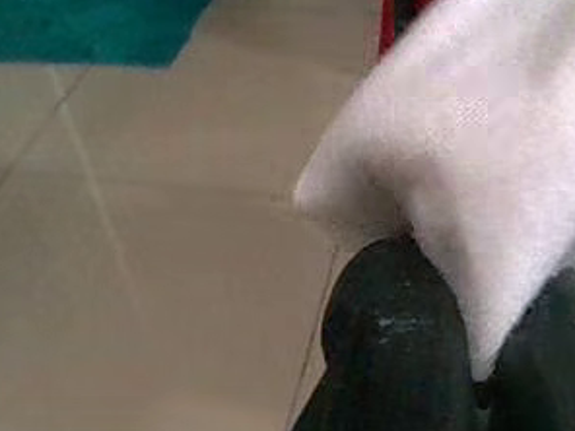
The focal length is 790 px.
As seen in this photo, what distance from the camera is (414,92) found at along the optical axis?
0.259ft

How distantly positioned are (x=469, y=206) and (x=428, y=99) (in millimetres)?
13

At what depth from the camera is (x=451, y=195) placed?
0.07m

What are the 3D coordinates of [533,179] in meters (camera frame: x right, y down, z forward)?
(0.021, -0.003, 0.067)

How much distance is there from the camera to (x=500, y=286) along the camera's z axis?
67mm

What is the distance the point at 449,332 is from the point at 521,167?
0.053ft

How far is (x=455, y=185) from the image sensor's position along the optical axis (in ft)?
0.23

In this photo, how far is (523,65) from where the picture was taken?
7.1cm

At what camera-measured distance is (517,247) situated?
0.07 m

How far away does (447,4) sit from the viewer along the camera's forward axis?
8.1 cm

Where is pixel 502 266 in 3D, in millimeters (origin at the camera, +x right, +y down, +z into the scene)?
(19, 5, 67)

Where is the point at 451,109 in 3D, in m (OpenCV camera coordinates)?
(0.016, -0.010, 0.075)

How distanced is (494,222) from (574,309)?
0.01 metres

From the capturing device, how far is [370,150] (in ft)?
0.28

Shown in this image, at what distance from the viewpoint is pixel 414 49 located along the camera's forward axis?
0.267ft

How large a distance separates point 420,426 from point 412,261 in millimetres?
17
